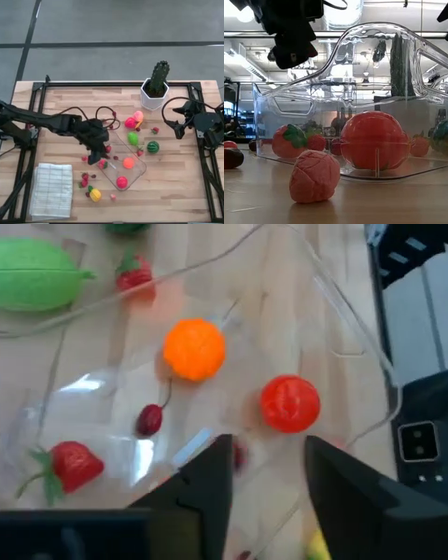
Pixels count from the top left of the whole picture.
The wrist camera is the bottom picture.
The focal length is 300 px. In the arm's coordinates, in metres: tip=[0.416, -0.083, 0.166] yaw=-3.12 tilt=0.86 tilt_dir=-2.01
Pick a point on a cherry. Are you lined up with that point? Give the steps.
Cherry: pixel (149, 420)
Where the gripper would land, going straight down: (167, 487)
Offset right in the image ≈ -0.023 m
Offset up in the image ≈ 0.046 m
Image right, in the arm's axes = (cos(yaw), sin(yaw)) = (cos(-3.12), sin(-3.12)) = (-1.000, -0.022)
Image up, in the arm's axes = (-sin(yaw), cos(yaw)) = (0.022, -1.000)
Move = offset right × image right + offset up × image up = -0.023 × (-1.000, -0.022) + 0.046 × (0.022, -1.000) = (0.024, -0.045) m
New position = tip + move = (0.416, -0.083) + (0.024, -0.045) = (0.440, -0.128) m
Length of the move = √(0.024² + (-0.045)²) = 0.051 m
Lined up (within 0.02 m)? 0.051 ≥ 0.02, so no
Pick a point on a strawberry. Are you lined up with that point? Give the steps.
Strawberry: pixel (72, 464)
Where the gripper would land, going straight down: (167, 487)
Offset right in the image ≈ -0.068 m
Offset up in the image ≈ 0.008 m
Image right, in the arm's axes = (cos(yaw), sin(yaw)) = (cos(-3.12), sin(-3.12)) = (-1.000, -0.022)
Image up, in the arm's axes = (-sin(yaw), cos(yaw)) = (0.022, -1.000)
Move = offset right × image right + offset up × image up = -0.068 × (-1.000, -0.022) + 0.008 × (0.022, -1.000) = (0.068, -0.007) m
New position = tip + move = (0.416, -0.083) + (0.068, -0.007) = (0.484, -0.090) m
Length of the move = √(0.068² + (-0.007)²) = 0.068 m
Lined up (within 0.02 m)? 0.068 ≥ 0.02, so no
